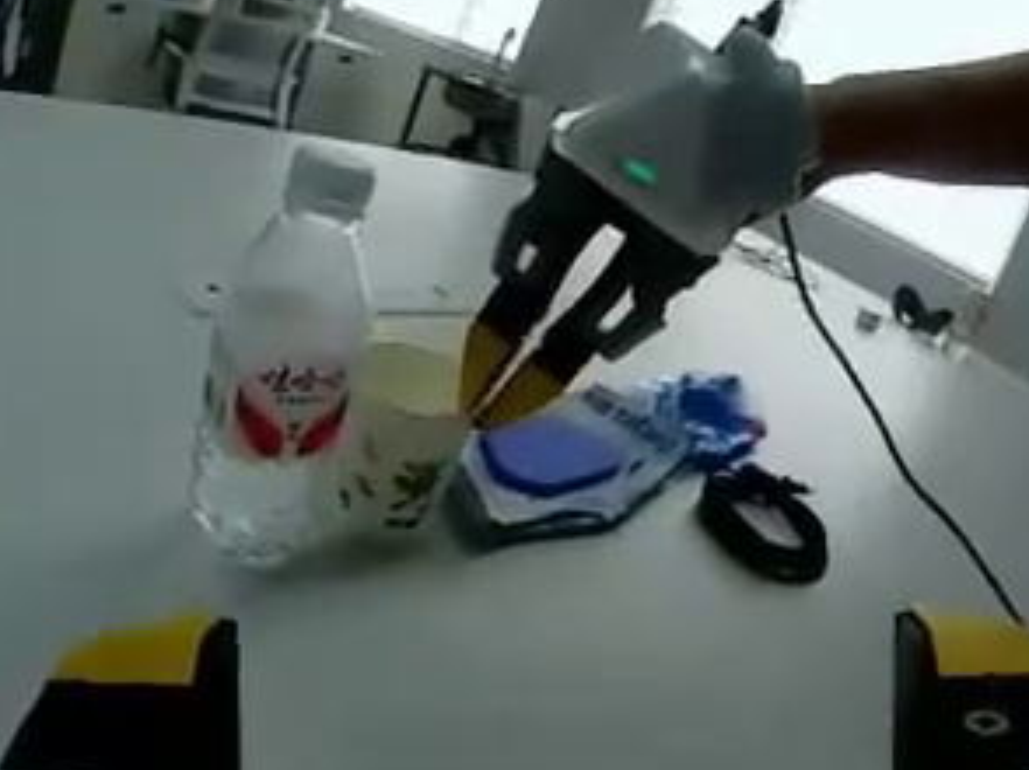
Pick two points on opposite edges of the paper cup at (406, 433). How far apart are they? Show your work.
Actual span: about 8.9 cm
Edges: (381, 532), (428, 353)
Span in pixels = sqrt((428 - 381)^2 + (532 - 353)^2) = 185 px
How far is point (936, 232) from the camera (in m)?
2.333
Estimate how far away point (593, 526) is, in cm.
41.8
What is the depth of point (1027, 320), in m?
2.078
